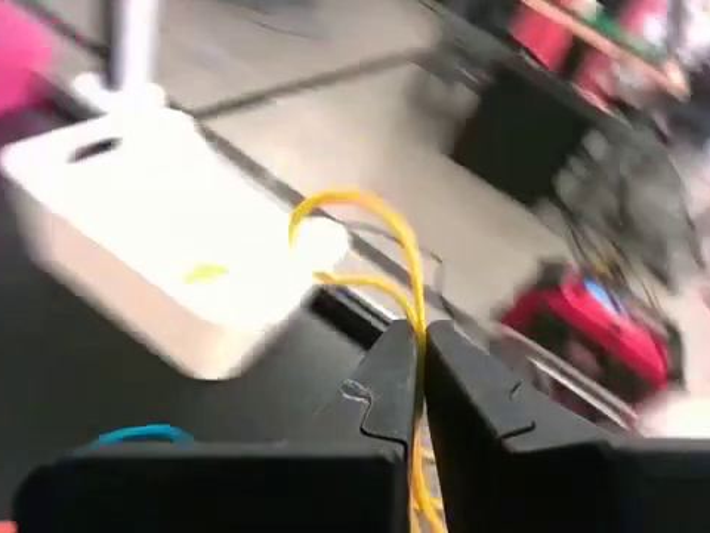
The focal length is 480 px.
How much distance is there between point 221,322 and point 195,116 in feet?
6.263

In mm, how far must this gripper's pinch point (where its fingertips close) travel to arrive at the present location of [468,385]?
37

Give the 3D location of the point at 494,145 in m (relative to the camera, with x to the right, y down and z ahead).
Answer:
(0.726, -0.625, 2.454)

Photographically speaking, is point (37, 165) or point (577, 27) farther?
point (577, 27)

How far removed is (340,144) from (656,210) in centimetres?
201.3

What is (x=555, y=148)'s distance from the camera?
2.322 metres

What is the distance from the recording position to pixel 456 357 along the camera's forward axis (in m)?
0.082

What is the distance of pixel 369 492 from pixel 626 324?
1613 mm

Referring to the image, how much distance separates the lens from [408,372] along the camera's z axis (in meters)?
0.078

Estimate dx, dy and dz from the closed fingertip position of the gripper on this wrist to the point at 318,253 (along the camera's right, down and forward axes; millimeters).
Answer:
(-43, -27, 253)

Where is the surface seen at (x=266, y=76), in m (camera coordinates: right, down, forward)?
(-0.439, -0.956, 2.435)

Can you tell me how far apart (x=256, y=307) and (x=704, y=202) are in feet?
11.742

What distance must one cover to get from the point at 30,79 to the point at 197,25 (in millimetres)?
2422

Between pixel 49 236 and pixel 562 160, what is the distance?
2.405 metres

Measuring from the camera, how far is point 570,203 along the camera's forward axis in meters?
2.641

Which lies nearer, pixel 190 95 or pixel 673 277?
pixel 190 95

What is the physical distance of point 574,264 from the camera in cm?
231.8

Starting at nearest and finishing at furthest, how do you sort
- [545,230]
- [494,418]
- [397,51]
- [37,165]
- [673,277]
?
[494,418] → [37,165] → [545,230] → [673,277] → [397,51]

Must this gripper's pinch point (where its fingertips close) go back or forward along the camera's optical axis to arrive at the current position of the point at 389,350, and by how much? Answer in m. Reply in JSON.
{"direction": "back", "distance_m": 0.022}

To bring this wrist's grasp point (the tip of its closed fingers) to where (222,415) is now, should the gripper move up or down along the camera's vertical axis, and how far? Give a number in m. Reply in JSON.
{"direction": "down", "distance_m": 0.082}

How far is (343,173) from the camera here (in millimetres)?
2109

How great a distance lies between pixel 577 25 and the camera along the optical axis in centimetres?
200.8

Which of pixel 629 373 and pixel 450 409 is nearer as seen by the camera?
pixel 450 409

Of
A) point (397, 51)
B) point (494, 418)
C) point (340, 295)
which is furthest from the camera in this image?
point (397, 51)

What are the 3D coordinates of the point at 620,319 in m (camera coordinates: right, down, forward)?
(0.813, 0.161, 1.426)

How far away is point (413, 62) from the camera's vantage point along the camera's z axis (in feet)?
11.063

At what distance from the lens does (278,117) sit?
2.225m
